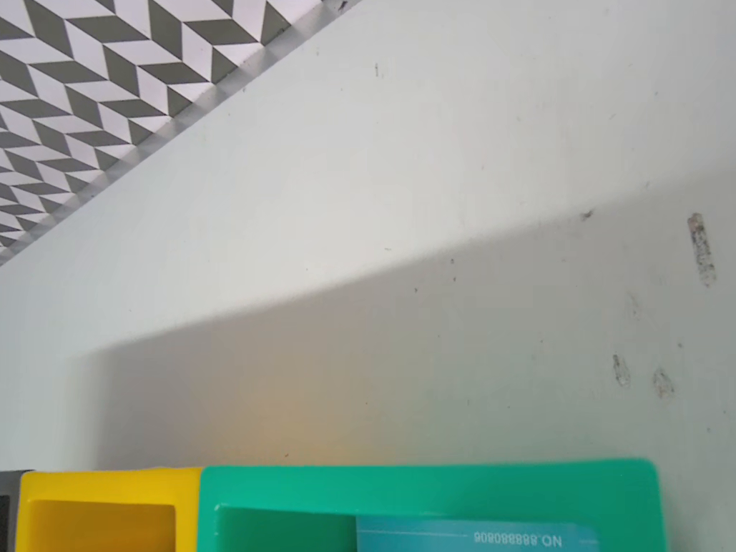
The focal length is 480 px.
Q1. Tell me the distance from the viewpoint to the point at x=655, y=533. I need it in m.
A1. Roughly 0.068 m from the viewpoint.

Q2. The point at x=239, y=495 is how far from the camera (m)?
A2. Around 0.121 m.

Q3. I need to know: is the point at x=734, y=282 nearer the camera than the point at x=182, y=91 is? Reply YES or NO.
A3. YES

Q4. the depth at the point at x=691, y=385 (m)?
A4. It's about 0.135 m away.

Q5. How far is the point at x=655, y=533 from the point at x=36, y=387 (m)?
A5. Straight line: 0.463 m.

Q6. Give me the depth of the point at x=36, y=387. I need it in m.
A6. Estimated at 0.404 m.

